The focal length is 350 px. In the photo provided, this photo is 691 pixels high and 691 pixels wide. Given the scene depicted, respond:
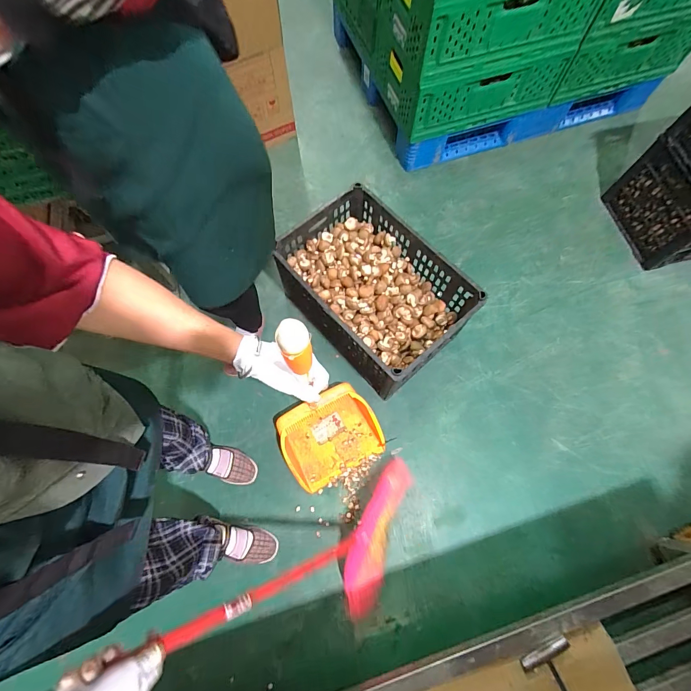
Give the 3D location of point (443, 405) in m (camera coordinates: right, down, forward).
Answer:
(0.319, 0.196, 1.131)

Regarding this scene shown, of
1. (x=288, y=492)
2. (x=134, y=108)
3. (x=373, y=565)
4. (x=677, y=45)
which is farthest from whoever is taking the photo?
(x=677, y=45)

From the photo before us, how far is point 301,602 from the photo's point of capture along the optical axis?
0.96 metres

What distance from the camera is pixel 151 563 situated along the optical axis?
0.62m

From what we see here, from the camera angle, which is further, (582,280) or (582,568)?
(582,280)

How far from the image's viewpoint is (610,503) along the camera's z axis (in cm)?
111.9

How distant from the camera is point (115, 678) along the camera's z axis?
15.32 inches

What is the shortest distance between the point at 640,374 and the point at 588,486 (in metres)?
0.43

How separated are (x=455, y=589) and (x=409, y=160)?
145.6 cm

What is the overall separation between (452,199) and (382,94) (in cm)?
53.3

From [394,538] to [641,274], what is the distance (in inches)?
49.87

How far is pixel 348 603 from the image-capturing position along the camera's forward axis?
95.4cm

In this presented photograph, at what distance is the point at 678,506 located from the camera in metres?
1.06

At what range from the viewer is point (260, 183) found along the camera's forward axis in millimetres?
590

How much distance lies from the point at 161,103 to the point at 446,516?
1133 millimetres

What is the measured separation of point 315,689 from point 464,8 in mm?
1830

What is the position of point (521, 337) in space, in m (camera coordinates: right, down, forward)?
(0.614, -0.029, 1.214)

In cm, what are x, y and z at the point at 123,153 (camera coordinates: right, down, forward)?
(-29.7, -25.7, 46.6)

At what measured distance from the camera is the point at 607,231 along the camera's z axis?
1.36 m

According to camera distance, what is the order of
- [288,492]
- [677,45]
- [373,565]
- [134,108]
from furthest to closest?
[677,45] → [288,492] → [373,565] → [134,108]

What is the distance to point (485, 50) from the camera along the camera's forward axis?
3.435ft

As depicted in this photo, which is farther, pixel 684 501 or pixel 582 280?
pixel 582 280
